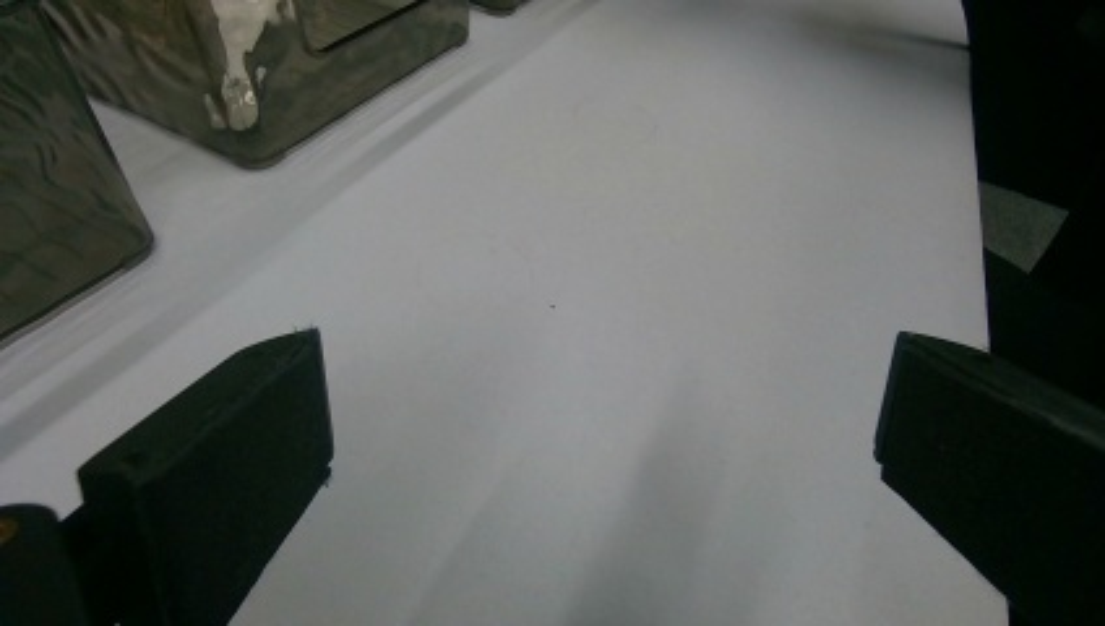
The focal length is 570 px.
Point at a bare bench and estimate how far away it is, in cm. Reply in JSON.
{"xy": [626, 262], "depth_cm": 20.6}
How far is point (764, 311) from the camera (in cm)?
19.9
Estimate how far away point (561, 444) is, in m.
0.156
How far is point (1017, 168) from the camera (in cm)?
103.3
